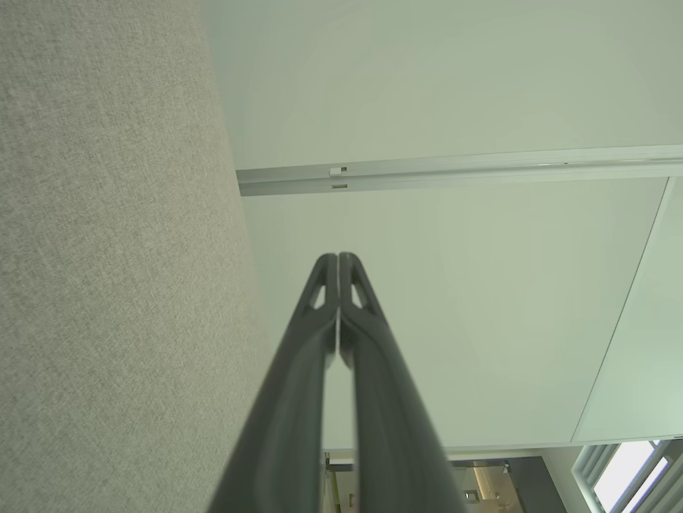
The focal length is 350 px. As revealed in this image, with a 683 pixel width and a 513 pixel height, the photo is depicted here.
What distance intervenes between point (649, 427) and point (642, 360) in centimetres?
30.6

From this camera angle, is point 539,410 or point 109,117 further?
point 539,410

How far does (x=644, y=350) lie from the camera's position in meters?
0.924

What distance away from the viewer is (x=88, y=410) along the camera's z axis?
6.88 inches

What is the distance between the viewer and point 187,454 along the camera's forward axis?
269mm

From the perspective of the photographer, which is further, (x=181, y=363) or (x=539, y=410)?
(x=539, y=410)

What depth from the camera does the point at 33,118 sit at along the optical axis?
0.145 metres

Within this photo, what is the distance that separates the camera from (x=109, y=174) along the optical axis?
0.628 ft

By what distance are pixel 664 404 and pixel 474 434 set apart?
54.9 cm

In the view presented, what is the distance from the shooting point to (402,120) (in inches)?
27.09

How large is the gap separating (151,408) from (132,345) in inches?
1.92

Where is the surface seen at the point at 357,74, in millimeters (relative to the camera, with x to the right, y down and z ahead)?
(31, -347, 649)

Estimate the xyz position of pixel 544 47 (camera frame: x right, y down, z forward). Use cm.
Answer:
(36.9, -37.9, 61.8)

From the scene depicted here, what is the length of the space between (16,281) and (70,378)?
0.187 feet

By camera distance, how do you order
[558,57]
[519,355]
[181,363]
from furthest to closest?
[519,355], [558,57], [181,363]

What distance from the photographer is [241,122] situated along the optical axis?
0.694m

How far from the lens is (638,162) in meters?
0.688

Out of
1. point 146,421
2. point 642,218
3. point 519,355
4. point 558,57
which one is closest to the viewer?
point 146,421

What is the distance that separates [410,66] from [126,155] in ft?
1.929

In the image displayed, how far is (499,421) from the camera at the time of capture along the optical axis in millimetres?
1100

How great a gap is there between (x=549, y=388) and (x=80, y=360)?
116.1cm

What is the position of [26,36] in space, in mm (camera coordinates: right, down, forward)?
(-140, -98, 138)
